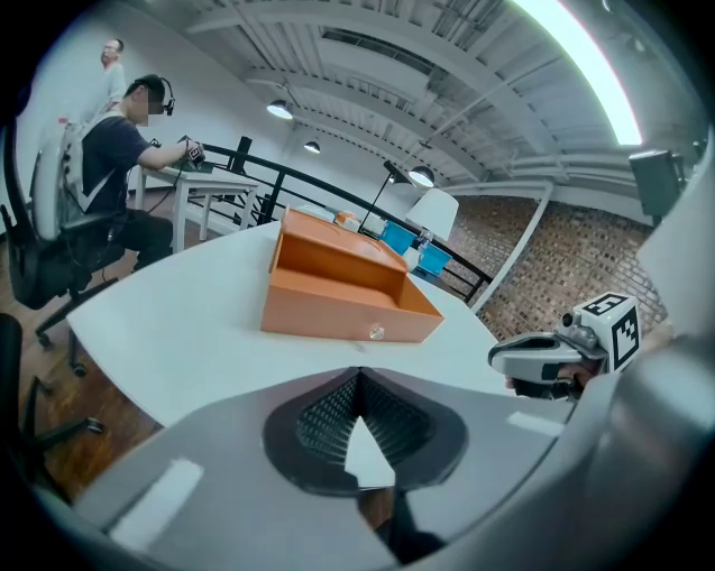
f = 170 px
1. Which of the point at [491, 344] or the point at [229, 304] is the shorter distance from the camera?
the point at [229, 304]
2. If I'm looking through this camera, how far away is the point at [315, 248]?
About 24.4 cm.
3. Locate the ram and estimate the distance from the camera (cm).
No ram in view, so I can't say.
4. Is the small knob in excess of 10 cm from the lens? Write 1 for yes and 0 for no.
1
